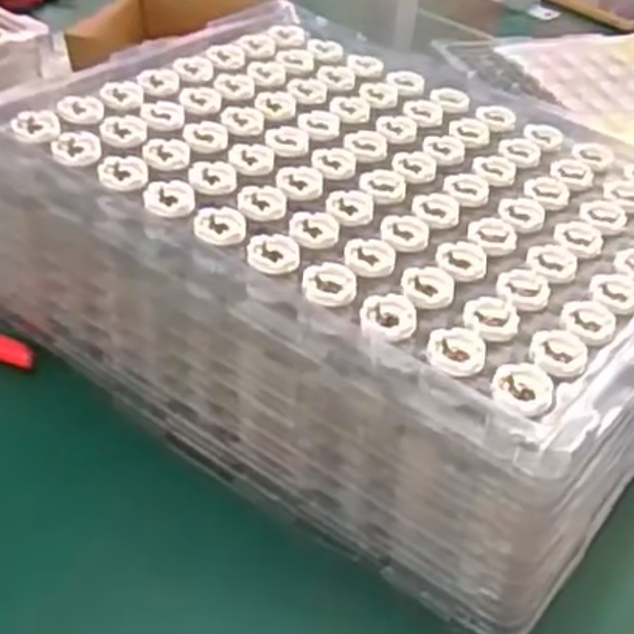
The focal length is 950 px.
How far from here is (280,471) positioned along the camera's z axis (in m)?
0.439

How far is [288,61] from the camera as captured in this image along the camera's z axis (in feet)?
1.912

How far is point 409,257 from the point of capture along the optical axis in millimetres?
426

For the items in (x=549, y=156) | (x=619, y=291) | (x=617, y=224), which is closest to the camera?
(x=619, y=291)

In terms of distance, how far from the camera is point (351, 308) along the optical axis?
1.302 feet

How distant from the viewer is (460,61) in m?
0.874

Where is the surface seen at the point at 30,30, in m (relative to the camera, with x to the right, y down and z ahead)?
(-0.197, -0.198, 0.662)

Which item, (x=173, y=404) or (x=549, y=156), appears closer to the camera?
(x=173, y=404)

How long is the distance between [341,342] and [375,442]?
0.043m

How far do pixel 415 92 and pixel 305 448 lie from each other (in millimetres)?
251

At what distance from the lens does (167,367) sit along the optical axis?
0.457 m

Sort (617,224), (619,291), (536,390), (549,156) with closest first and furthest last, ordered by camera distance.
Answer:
1. (536,390)
2. (619,291)
3. (617,224)
4. (549,156)

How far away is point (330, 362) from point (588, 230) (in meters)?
0.157

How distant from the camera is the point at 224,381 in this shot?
1.430 ft

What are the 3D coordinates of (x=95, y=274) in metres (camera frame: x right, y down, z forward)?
(-0.105, -0.021, 0.459)

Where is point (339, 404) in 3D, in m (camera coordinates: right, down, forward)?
(0.010, 0.035, 0.387)

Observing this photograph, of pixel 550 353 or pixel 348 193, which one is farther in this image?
pixel 348 193

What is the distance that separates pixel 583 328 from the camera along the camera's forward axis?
15.55 inches

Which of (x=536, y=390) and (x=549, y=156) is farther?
(x=549, y=156)

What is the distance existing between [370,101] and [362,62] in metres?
0.052

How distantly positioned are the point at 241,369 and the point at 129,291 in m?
0.072

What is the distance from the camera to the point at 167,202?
445 millimetres

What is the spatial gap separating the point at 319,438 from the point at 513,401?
3.58 inches
